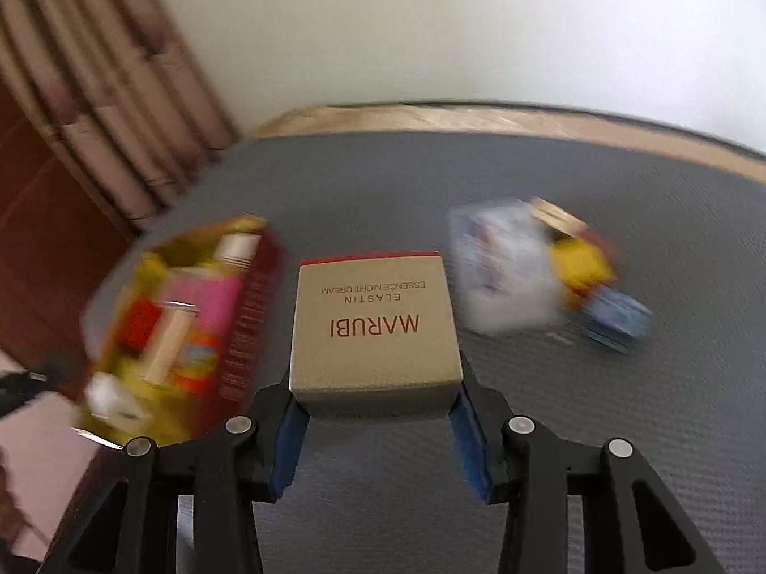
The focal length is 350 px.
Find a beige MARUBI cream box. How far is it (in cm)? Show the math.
Pixel: (376, 326)
Endpoints: (292, 335), (456, 334)
Size in the image = √((456 - 292)² + (335 - 334)²) = 164 px
True size ≈ 4.5 cm
Distance = focal length · true size / size in the image = 350 · 4.5 / 164 = 9.6 cm
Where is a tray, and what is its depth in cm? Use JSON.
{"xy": [246, 326], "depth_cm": 27.9}
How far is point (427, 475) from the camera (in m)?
0.172
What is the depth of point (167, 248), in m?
0.359
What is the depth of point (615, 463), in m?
0.055
